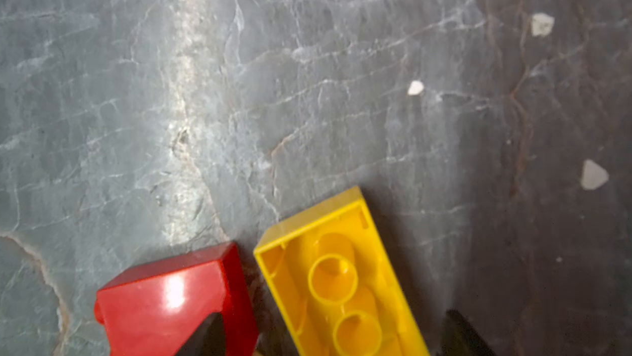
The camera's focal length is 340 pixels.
If this image were split down the middle into two tiles, which tile would hold the red brick at (162, 319), right or left? -> left
If someone accidentally deleted half the image and the red brick at (162, 319) survived, which half went, left or right? -> right
